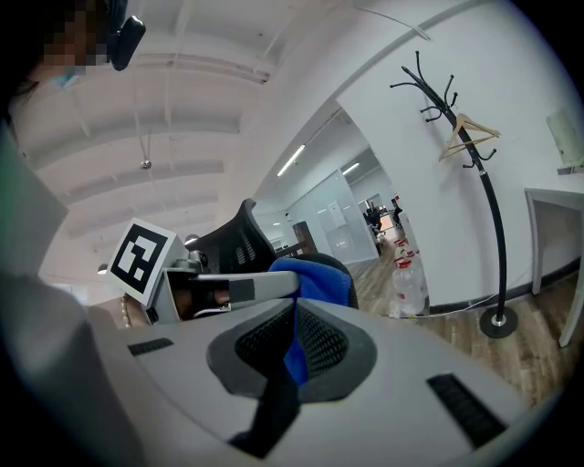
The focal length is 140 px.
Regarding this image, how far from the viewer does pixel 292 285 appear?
140mm

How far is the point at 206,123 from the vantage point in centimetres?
191.3

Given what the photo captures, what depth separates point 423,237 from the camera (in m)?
0.818

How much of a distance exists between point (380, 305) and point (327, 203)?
278.9 cm

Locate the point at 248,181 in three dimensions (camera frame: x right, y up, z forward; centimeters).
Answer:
(-90.8, 96.2, 246.9)

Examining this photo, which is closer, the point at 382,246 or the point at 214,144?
the point at 214,144

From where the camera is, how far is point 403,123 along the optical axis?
692 mm

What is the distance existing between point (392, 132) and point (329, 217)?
114.90 inches

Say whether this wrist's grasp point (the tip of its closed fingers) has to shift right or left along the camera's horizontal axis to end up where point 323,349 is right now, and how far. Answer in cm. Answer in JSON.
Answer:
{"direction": "right", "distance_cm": 2.3}

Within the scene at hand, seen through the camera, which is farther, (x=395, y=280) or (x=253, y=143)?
(x=253, y=143)

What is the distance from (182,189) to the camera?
311.6 centimetres

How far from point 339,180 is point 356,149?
2.679 feet

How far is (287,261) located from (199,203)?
500.6cm

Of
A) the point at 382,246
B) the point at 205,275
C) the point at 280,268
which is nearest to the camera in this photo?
the point at 205,275

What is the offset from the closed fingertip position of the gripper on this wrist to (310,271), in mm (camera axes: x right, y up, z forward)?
(22, 13, 34)

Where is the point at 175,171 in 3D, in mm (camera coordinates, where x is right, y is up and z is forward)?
(-2894, 1454, 2542)

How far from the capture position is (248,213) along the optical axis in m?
0.205

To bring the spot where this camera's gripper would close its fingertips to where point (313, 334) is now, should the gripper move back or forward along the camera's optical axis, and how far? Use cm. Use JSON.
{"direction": "back", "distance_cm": 2.9}

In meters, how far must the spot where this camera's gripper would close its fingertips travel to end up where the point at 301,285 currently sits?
0.040

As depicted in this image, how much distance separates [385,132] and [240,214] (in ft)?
4.012

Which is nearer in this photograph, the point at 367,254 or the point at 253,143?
the point at 253,143

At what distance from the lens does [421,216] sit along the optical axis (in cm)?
80.6

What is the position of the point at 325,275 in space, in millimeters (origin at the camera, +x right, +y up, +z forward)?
(28, -42, 132)

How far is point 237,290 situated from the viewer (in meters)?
0.110

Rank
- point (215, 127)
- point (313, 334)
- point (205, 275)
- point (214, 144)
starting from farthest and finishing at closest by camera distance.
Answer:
point (214, 144)
point (215, 127)
point (205, 275)
point (313, 334)

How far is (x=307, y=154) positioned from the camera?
343.1cm

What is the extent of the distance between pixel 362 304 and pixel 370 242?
1845mm
